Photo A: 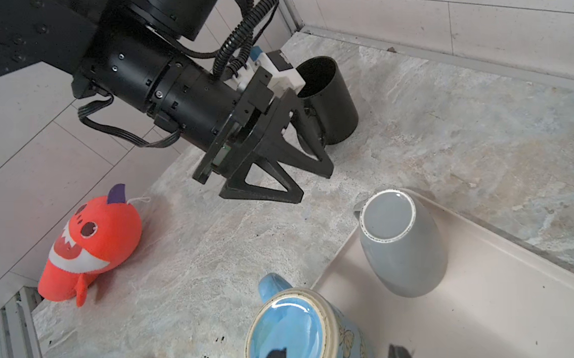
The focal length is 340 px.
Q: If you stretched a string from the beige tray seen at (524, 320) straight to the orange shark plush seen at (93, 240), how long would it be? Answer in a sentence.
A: From the beige tray seen at (524, 320) to the orange shark plush seen at (93, 240) it is 55.5cm.
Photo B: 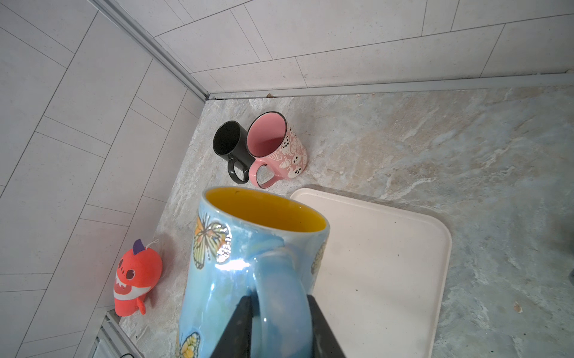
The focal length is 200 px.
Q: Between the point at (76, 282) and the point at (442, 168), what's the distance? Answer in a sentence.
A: Taking depth into account, the point at (76, 282) and the point at (442, 168) are 88.4cm apart.
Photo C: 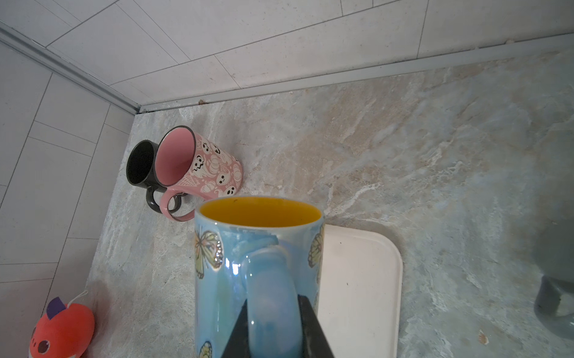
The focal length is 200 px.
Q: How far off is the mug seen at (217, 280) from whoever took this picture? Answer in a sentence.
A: Looking through the camera, the mug seen at (217, 280) is about 9.8cm away.
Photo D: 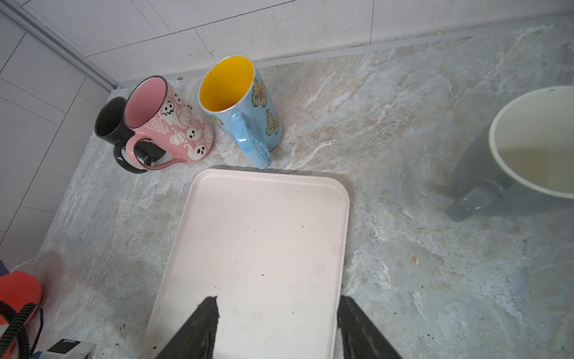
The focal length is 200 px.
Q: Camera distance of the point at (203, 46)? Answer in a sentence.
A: Relative to the camera, the point at (203, 46) sits at a depth of 44.4cm.
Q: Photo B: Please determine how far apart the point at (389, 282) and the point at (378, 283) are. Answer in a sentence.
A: A straight line from the point at (389, 282) to the point at (378, 283) would be 1.7cm long.
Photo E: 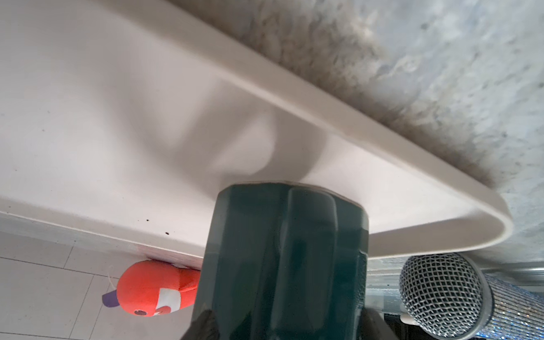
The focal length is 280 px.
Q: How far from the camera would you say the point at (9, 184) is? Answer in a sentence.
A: The point at (9, 184) lies at roughly 20.1cm from the camera.
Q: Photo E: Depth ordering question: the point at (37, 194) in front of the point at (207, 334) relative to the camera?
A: no
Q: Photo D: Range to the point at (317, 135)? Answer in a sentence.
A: The z-distance from the camera to the point at (317, 135) is 32.0cm.
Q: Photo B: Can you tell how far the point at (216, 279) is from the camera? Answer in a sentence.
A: The photo places the point at (216, 279) at a depth of 10.3cm.
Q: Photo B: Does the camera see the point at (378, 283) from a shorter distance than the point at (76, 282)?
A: yes
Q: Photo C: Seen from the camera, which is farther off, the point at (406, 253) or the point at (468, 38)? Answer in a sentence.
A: Between the point at (406, 253) and the point at (468, 38), the more distant from the lens is the point at (468, 38).
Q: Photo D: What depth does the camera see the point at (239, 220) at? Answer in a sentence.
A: The scene depth at the point at (239, 220) is 32.1cm.
